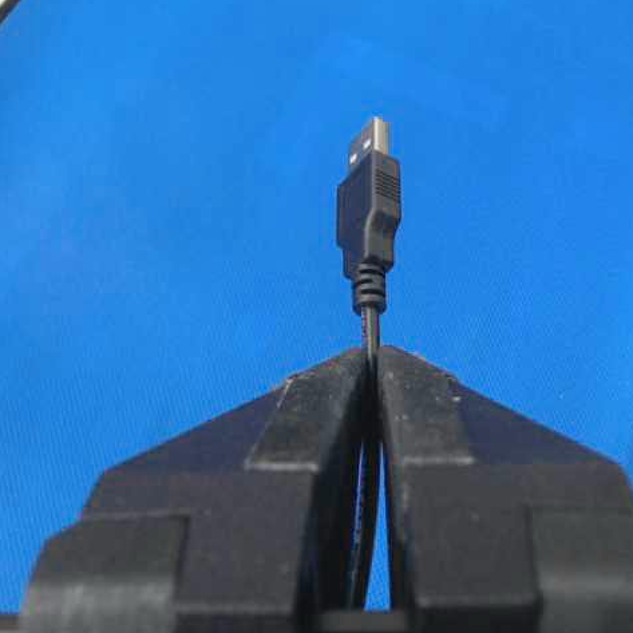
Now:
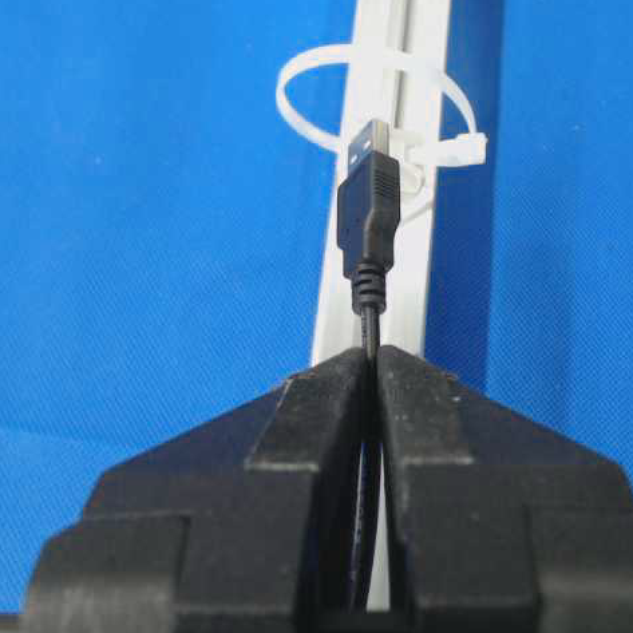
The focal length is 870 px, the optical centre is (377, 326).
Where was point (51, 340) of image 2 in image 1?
out of view
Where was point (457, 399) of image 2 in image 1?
on the gripper
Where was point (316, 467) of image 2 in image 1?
on the gripper
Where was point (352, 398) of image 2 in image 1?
on the gripper
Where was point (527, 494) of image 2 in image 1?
on the gripper
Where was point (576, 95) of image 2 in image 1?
out of view
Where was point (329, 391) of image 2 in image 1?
on the gripper
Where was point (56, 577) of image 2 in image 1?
on the gripper
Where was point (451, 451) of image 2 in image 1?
on the gripper
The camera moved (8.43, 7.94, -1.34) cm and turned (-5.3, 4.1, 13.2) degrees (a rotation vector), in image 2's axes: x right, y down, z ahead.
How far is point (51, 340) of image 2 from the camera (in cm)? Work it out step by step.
Same point in image 1: out of view, so can't triangulate
Depth ≈ 25.1 cm
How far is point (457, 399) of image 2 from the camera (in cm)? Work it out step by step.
Same point in image 1: it moves with the camera, so can't triangulate
Depth ≈ 11.5 cm
